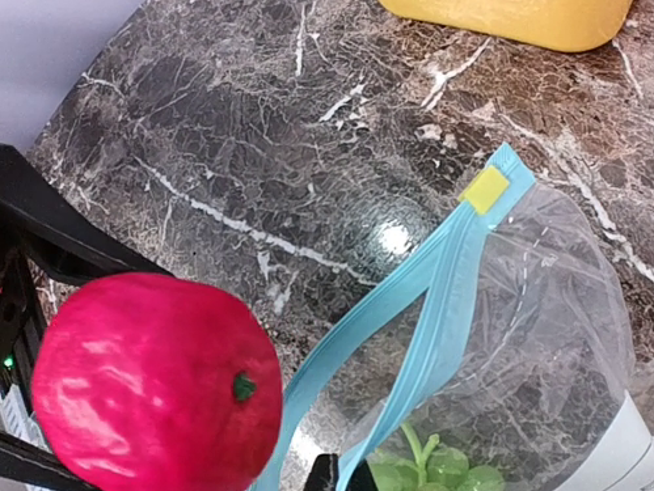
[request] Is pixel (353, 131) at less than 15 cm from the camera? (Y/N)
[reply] N.
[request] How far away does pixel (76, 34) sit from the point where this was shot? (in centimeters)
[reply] 51.0 cm.
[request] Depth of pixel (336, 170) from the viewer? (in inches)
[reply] 11.1 in.
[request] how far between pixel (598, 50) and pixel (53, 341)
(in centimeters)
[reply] 30.9 cm.
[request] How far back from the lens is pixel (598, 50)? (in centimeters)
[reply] 22.7 cm.
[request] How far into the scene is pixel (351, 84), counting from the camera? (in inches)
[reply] 11.8 in.
